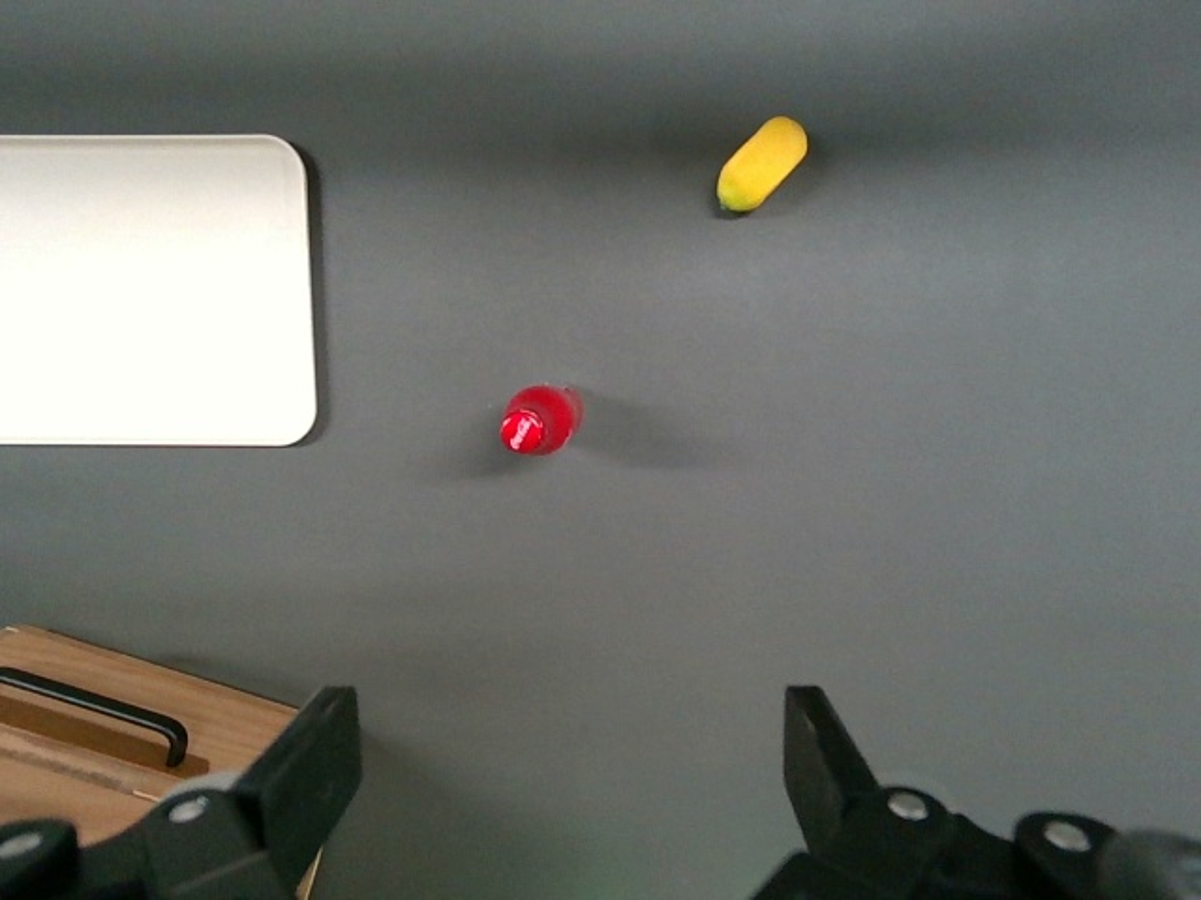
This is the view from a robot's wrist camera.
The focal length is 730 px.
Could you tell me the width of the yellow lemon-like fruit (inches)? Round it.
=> Something like 2 in.
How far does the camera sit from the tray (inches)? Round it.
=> The depth is 25 in.
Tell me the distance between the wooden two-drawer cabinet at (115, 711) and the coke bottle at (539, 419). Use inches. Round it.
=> Roughly 16 in.
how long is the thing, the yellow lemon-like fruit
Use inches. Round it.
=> I make the yellow lemon-like fruit about 3 in.
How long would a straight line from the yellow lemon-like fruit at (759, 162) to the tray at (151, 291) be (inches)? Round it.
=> I'd say 21 in.
